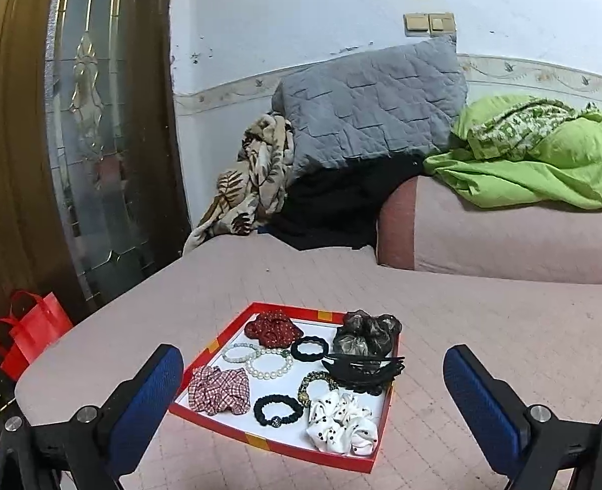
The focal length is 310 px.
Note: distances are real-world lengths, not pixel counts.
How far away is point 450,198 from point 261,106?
779 millimetres

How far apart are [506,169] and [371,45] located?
0.60 meters

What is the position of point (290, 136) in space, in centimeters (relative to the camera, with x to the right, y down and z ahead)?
(-3.5, -33.8, 92.2)

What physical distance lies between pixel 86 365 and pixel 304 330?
406 mm

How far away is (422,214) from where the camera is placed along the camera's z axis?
2.351 feet

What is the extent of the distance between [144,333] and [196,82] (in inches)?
43.63

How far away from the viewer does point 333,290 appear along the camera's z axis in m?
0.64

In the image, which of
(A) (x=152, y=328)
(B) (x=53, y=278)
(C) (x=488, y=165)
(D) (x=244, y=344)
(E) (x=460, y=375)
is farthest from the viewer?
(B) (x=53, y=278)

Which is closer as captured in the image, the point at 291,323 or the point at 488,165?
the point at 291,323

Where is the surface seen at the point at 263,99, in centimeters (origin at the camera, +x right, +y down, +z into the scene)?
(-14.7, -55.6, 108.7)

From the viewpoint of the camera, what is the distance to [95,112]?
84.2 cm

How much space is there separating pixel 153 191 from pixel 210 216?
0.37m

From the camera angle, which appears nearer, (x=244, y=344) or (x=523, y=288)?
(x=244, y=344)

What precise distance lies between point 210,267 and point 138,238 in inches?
20.04

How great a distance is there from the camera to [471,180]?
640 millimetres

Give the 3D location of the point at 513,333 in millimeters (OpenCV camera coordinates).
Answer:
(365, 150, 426)

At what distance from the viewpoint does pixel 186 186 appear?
4.153ft

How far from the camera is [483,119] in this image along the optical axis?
2.051 ft

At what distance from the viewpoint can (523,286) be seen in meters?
0.56

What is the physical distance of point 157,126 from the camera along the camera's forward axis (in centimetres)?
111.1

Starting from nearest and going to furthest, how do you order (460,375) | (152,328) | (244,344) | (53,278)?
(460,375), (244,344), (152,328), (53,278)

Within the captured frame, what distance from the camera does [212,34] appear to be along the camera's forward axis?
106.8 centimetres

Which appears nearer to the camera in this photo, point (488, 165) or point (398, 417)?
point (398, 417)
